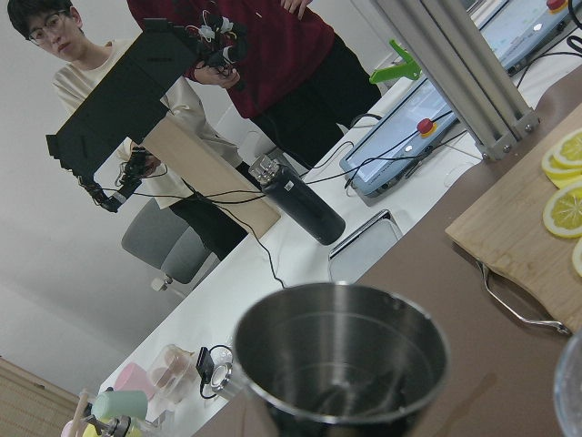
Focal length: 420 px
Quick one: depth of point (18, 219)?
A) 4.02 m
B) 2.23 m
B)
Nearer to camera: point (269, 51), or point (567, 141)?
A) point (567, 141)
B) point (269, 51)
A)
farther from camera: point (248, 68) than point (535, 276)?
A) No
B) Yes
B)
